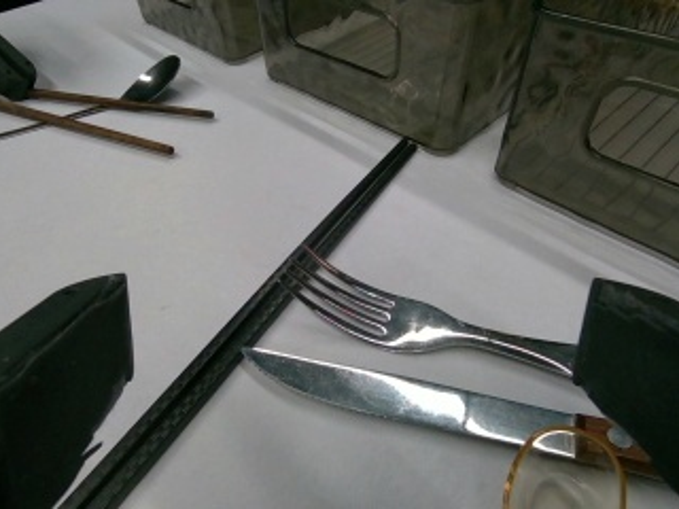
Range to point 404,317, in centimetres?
Its depth is about 17.3 centimetres.
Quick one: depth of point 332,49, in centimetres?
Estimated at 26.6 centimetres.
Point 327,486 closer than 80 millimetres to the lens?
no
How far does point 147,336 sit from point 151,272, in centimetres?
Straight line: 3.3 centimetres.
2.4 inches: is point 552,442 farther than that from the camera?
yes
